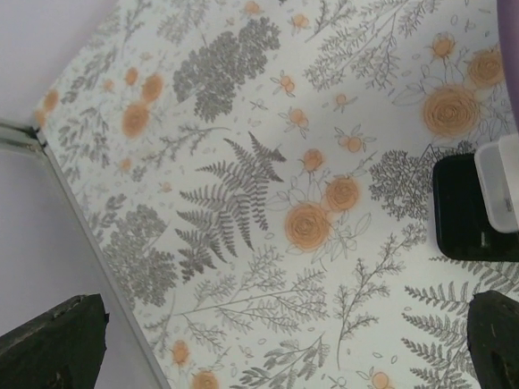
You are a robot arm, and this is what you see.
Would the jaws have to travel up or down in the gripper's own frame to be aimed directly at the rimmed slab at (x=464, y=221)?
Go down.
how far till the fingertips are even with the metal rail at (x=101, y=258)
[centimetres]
Estimated 28.2 cm.
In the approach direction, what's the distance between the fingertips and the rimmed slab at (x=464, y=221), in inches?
The rimmed slab at (x=464, y=221): 6.3 in.
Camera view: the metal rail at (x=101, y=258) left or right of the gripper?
Left, judging by the image.
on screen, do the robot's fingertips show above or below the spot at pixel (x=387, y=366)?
In the frame, the robot's fingertips are above the spot at pixel (x=387, y=366).
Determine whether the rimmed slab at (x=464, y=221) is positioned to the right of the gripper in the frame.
Yes.
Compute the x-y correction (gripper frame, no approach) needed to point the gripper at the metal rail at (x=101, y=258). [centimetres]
The gripper should go 20.6 cm to the left and 19.9 cm down.
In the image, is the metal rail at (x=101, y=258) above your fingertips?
Yes.
